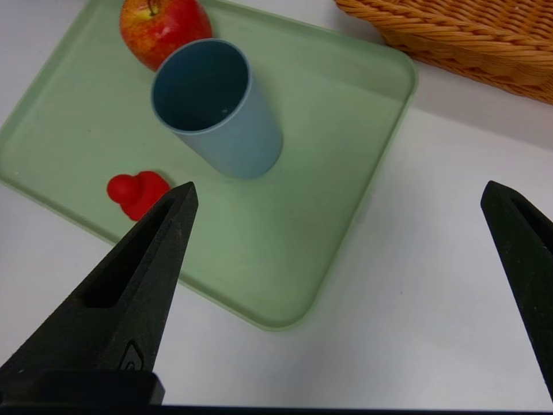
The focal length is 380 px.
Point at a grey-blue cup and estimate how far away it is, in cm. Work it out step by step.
Position in the image: (209, 102)
Edges: (168, 57), (279, 155)
Size in the image = sqrt((279 - 168)^2 + (155 - 57)^2) = 148 px
Physical size ≈ 11.4 cm
Distance from the camera = focal length * physical size / size in the image = 380 * 11.4 / 148 = 29.3 cm
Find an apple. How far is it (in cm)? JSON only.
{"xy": [163, 23], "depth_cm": 31.9}
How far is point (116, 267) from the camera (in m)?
0.083
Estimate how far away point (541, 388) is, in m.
0.258
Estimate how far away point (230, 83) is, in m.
0.292
